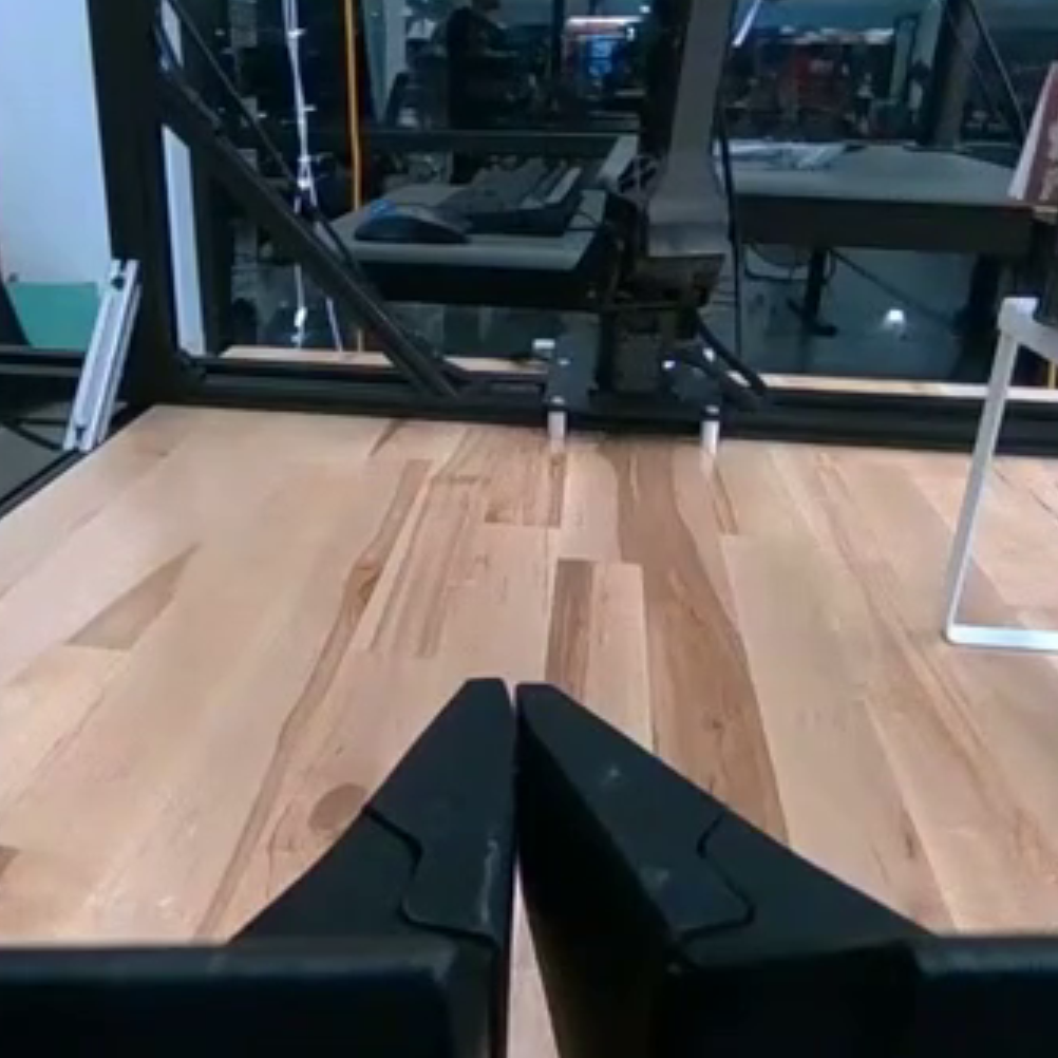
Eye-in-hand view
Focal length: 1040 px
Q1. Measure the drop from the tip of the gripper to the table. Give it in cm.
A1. 17.3 cm

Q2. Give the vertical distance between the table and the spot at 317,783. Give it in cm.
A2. 0.0 cm

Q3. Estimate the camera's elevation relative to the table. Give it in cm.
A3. 23.6 cm

